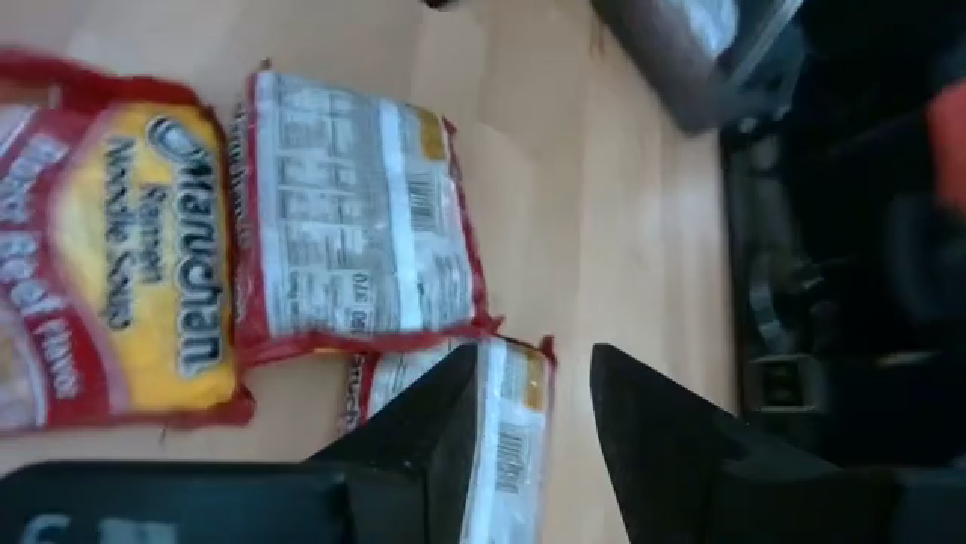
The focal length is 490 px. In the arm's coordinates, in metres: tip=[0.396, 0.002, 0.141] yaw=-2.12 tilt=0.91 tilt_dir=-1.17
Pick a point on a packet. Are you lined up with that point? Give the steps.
Packet: pixel (118, 357)
Where the gripper would land if lowered straight down: (318, 408)
Gap right in the image ≈ -0.078 m
Gap up in the image ≈ 0.010 m
Image right, in the arm's axes = (cos(yaw), sin(yaw)) = (cos(-2.12), sin(-2.12)) = (-0.522, -0.853)
Image up, in the arm's axes = (-sin(yaw), cos(yaw)) = (0.853, -0.522)
Move = gap right × image right + gap up × image up = -0.078 × (-0.522, -0.853) + 0.010 × (0.853, -0.522) = (0.049, 0.061) m
New position = tip + move = (0.396, 0.002) + (0.049, 0.061) = (0.445, 0.063) m
Length of the move = √(0.049² + 0.061²) = 0.078 m
Lined up (within 0.02 m)? 0.078 ≥ 0.02, so no
